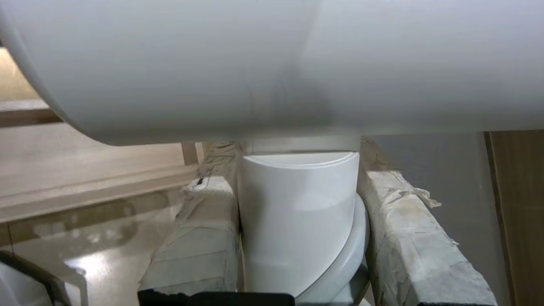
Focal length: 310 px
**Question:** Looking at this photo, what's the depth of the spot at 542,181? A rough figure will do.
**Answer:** ~104 centimetres

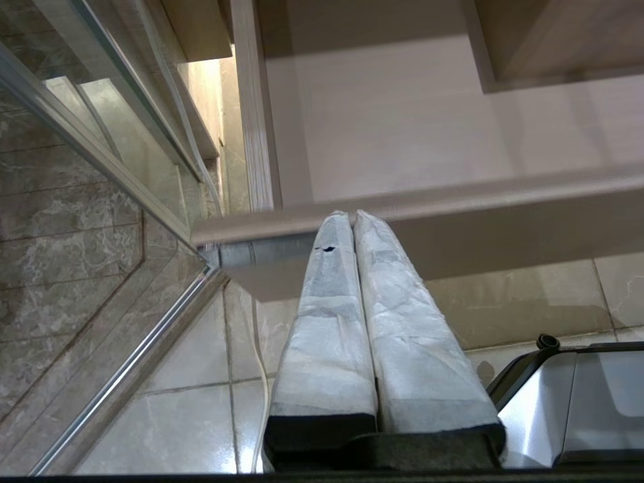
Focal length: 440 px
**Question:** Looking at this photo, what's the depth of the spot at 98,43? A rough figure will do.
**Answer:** ~36 centimetres

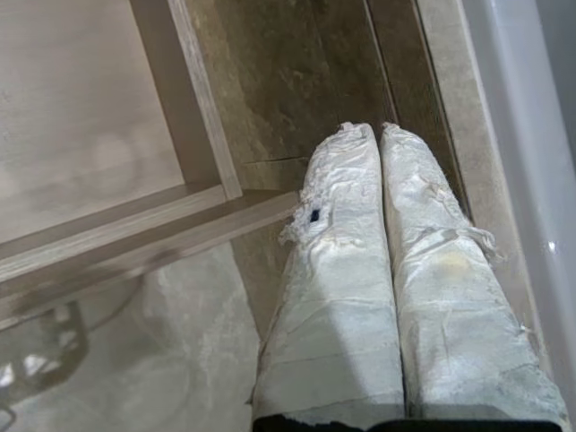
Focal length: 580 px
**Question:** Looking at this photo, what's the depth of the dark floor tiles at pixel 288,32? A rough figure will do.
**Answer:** ~61 centimetres

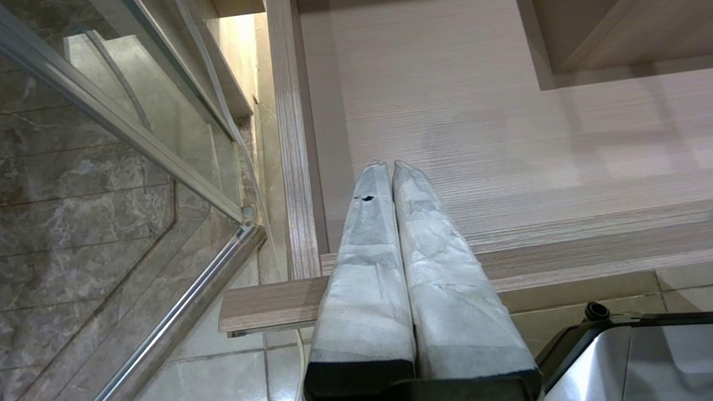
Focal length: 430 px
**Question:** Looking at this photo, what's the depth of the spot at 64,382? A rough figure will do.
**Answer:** ~52 centimetres

